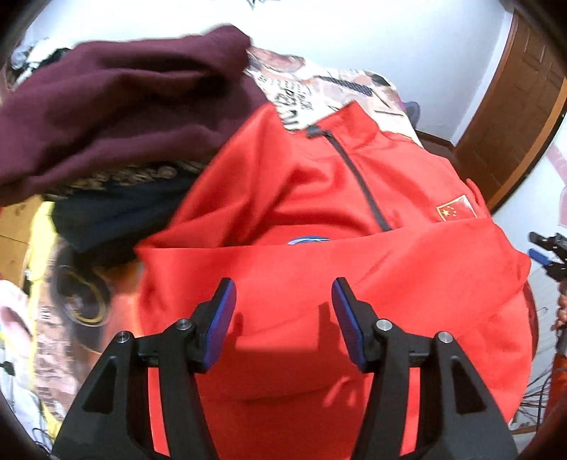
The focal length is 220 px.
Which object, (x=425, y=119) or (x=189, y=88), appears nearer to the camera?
(x=189, y=88)

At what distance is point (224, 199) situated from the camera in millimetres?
165

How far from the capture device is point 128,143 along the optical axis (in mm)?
101

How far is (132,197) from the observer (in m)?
0.163

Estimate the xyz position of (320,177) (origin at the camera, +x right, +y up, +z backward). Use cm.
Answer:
(4.4, 6.0, -24.6)

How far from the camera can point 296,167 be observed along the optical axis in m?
0.211

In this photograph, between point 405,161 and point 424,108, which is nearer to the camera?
point 405,161

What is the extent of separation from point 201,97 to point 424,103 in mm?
1980

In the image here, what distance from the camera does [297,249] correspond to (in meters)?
0.191

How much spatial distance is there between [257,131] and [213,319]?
0.135 meters

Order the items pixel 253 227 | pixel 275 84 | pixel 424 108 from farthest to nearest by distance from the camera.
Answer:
pixel 424 108
pixel 275 84
pixel 253 227

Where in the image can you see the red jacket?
(319, 276)

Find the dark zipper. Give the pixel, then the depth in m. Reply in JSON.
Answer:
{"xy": [358, 177], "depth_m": 0.259}

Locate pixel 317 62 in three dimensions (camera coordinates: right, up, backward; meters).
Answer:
(0.224, 1.055, -1.072)

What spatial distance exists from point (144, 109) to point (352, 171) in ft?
0.779

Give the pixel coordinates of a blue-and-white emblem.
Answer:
[308, 240]

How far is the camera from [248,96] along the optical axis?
0.510ft

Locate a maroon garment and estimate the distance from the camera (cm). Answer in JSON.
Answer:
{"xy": [117, 110], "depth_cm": 8.6}

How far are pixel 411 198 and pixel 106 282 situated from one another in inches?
16.52

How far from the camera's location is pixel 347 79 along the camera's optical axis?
1.760 ft

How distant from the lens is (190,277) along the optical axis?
0.150 meters
